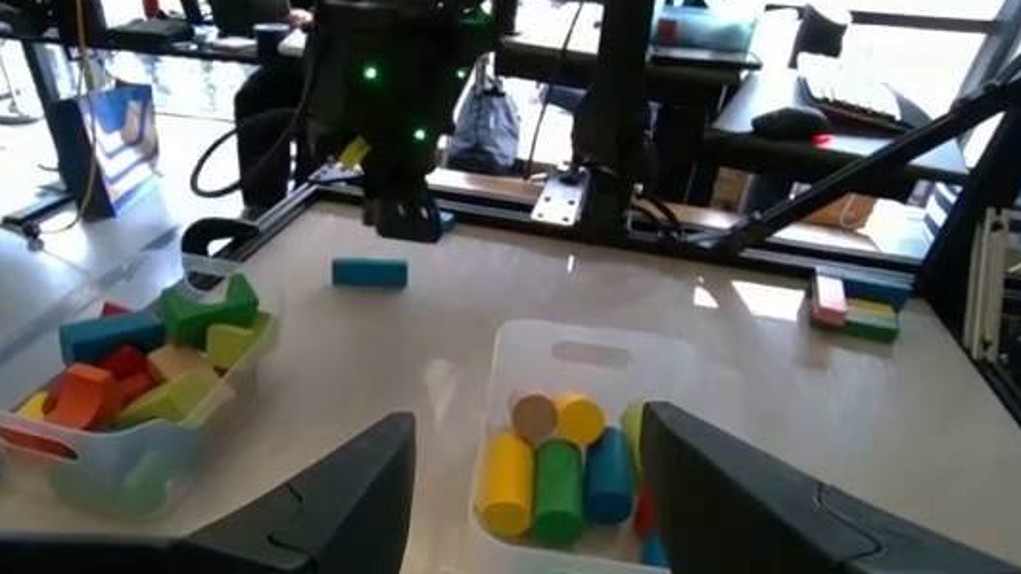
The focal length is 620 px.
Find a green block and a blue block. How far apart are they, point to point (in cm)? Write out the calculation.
Green block: at (189, 317), depth ~ 42.4 cm
Blue block: at (356, 271), depth ~ 62.5 cm
Difference across the image ~ 9.8 cm
Depth difference = 62.5 - 42.4 = 20.1 cm
Distance = sqrt(difference across the image**2 + depth difference**2) = sqrt(9.8**2 + 20.1**2) = 22.4 cm
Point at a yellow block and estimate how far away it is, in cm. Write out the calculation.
Position in the image: (505, 496)
Edges: (482, 483), (532, 483)
Span in pixels = 532 - 482 = 50 px
Physical span ~ 3.0 cm
Distance = focal length * physical span / span in pixels = 620 * 3.0 / 50 = 37.2 cm
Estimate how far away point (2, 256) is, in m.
2.44
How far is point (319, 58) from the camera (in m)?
0.42
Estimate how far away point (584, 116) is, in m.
0.66
